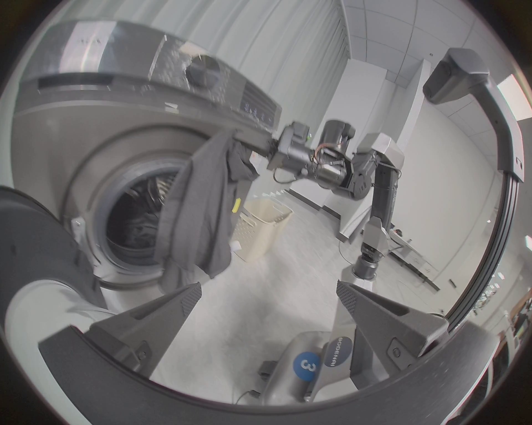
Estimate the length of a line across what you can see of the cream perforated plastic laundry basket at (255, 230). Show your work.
Real size ≈ 49.6 cm
Opposite edges: (240, 257), (273, 200)
Size in the image = √((273 − 240)² + (257 − 200)²) = 66 px
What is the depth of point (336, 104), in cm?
192.6
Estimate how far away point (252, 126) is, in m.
0.334
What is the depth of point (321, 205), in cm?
254.5
